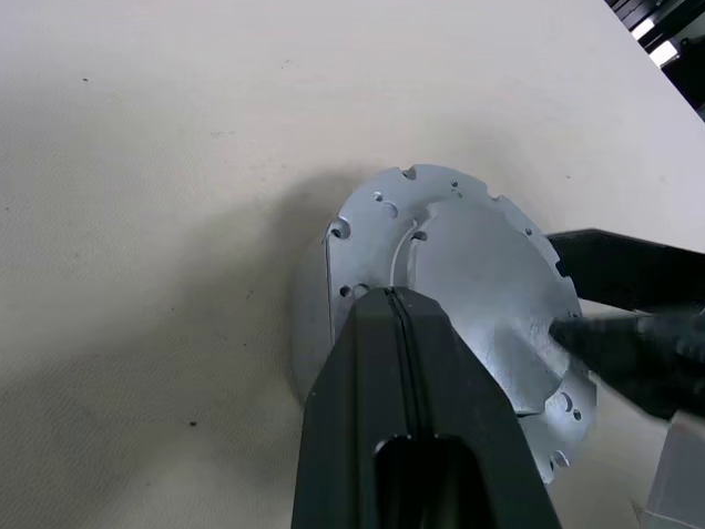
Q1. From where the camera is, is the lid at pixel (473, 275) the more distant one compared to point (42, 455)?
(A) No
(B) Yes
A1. B

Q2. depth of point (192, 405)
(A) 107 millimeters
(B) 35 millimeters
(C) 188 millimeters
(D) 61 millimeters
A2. A

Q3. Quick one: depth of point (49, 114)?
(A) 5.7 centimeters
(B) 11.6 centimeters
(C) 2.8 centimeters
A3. B

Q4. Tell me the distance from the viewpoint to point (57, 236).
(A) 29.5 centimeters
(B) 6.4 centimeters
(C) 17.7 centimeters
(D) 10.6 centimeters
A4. D

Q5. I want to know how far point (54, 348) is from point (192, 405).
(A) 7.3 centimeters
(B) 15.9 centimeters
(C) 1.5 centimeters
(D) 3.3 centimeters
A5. D

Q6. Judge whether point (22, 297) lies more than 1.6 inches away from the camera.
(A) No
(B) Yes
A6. B

